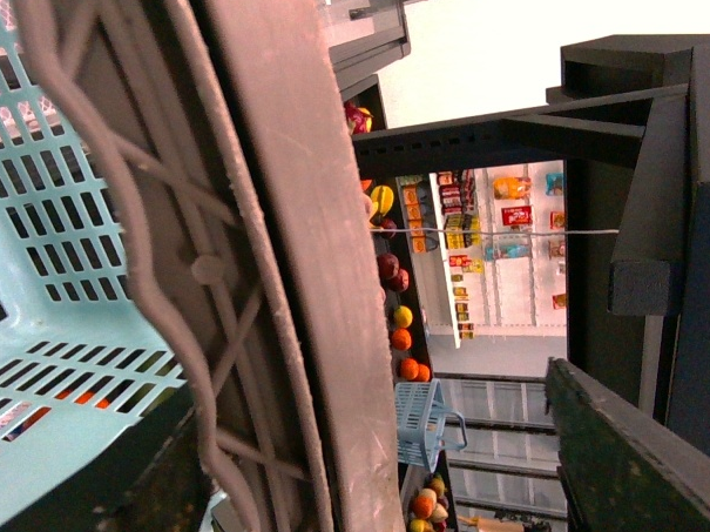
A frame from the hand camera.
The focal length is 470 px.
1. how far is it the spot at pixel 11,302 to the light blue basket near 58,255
4.9 cm
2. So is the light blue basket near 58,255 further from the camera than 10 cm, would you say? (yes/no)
yes
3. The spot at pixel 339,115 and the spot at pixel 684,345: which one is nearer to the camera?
the spot at pixel 339,115
